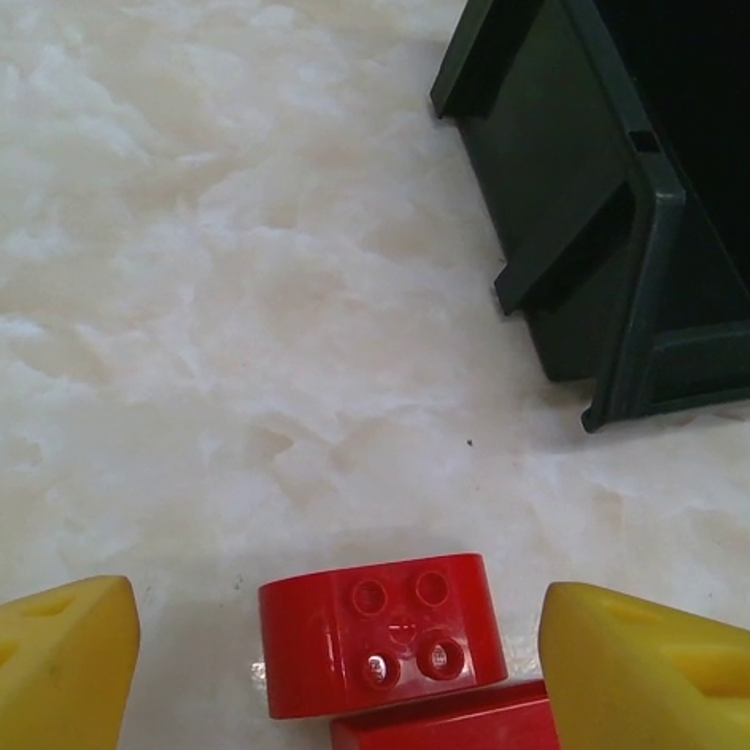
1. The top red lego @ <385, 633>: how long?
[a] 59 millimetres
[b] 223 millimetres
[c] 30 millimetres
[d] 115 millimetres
[a]
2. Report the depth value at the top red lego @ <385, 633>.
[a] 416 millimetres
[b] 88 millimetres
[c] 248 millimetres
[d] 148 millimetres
[d]
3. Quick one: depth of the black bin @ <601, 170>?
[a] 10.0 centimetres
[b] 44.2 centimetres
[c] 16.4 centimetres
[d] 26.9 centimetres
[c]
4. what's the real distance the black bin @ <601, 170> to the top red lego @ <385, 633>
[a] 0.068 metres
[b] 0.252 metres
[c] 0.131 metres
[c]
